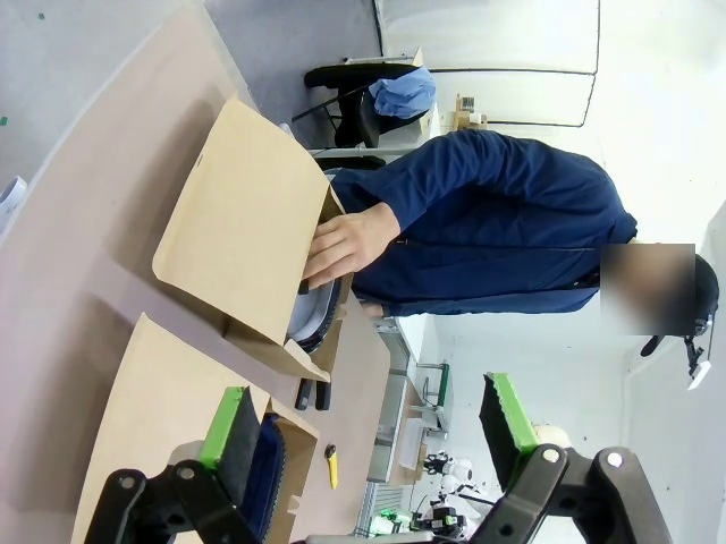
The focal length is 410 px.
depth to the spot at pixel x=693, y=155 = 2.82 metres
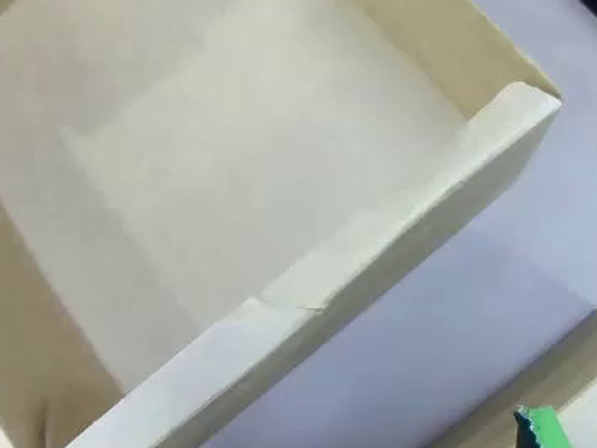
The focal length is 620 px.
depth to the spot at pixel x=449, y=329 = 0.24 metres
